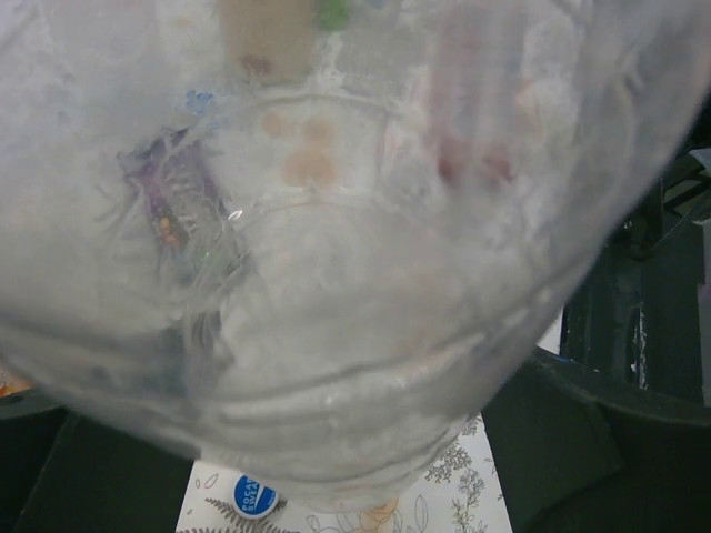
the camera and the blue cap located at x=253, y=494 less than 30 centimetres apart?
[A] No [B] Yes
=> [B]
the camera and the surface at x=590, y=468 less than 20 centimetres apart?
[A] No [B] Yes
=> [B]
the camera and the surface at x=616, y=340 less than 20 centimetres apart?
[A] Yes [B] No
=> [B]
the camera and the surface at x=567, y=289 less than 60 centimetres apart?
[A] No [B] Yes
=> [B]
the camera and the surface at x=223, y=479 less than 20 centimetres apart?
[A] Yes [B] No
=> [B]
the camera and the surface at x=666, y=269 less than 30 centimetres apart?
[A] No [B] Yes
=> [A]
